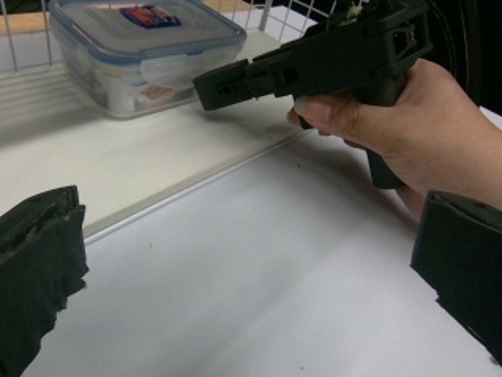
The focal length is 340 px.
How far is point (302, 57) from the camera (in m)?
0.185
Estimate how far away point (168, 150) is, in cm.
22.6
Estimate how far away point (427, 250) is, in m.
0.085
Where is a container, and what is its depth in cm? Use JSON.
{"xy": [138, 46], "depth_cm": 20.8}
